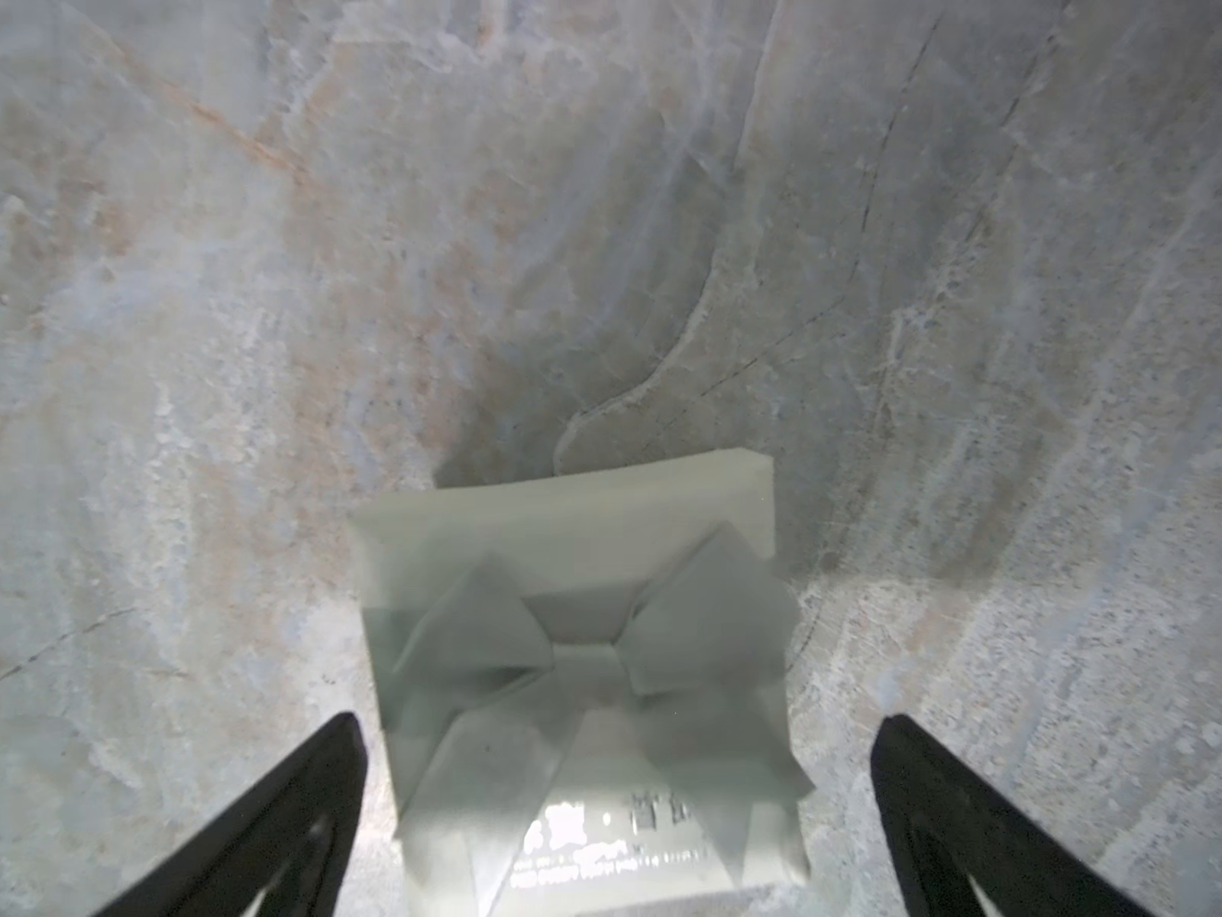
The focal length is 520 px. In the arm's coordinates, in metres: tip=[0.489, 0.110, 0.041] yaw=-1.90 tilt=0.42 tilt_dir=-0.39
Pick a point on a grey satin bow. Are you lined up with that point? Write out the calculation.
Grey satin bow: pixel (494, 695)
Going straight down, the gripper lands at: (614, 747)
Offset right in the picture ~ -0.021 m
Offset up in the picture ~ 0.011 m
Picture right, in the arm's axes = (cos(yaw), sin(yaw)) = (cos(-1.90), sin(-1.90)) = (-0.323, -0.946)
Picture up, in the arm's axes = (-sin(yaw), cos(yaw)) = (0.946, -0.323)
Move = offset right * picture right + offset up * picture up = -0.021 * (-0.323, -0.946) + 0.011 * (0.946, -0.323) = (0.017, 0.016) m
New position = tip + move = (0.489, 0.110) + (0.017, 0.016) = (0.506, 0.126) m
Length of the move = sqrt(0.017**2 + 0.016**2) = 0.023 m
Lined up (within 0.02 m)? 0.023 >= 0.02, so no
